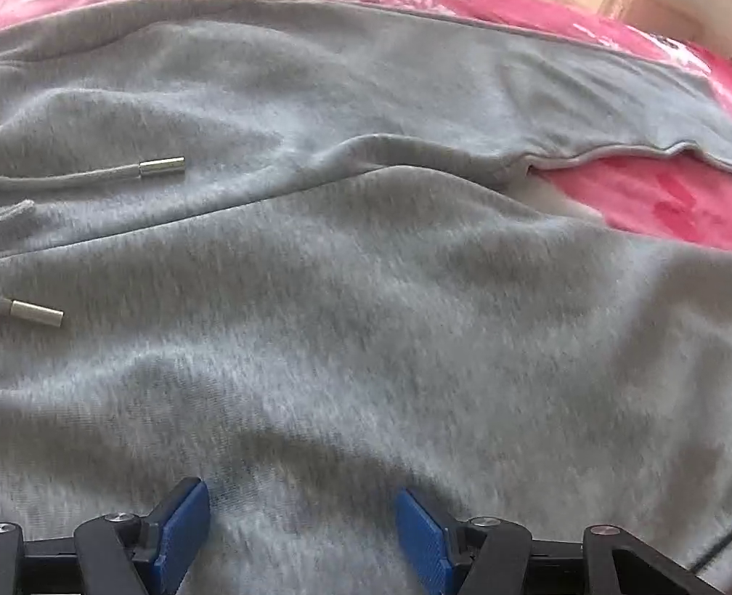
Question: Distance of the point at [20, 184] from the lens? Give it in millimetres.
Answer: 197 mm

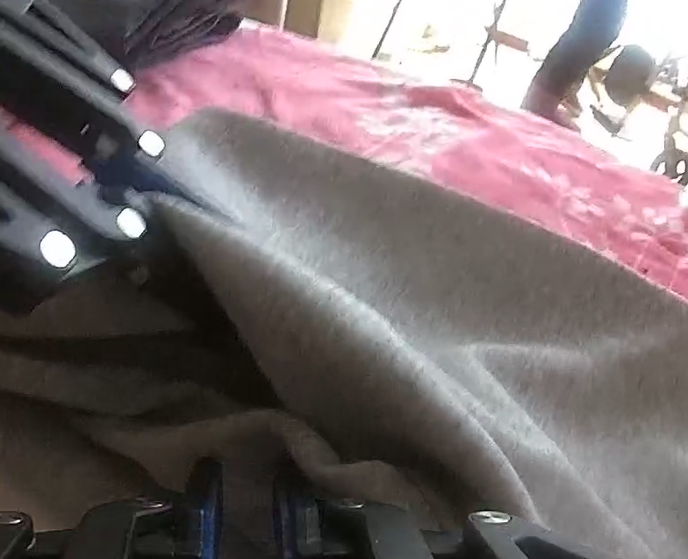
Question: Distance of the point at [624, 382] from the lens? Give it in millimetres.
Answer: 244 mm

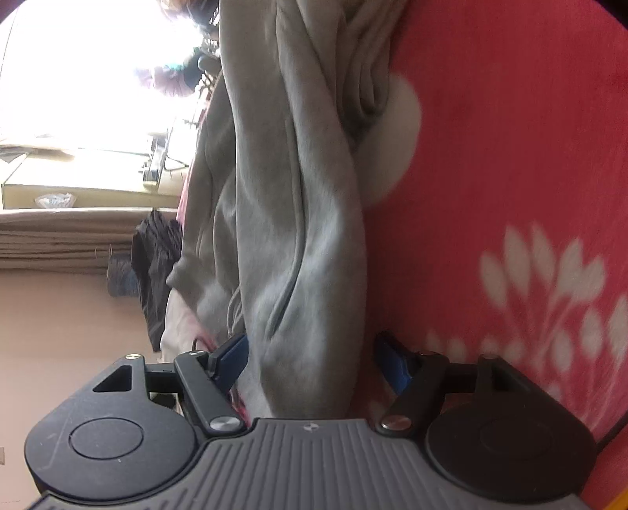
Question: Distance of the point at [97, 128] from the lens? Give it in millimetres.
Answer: 1878 mm

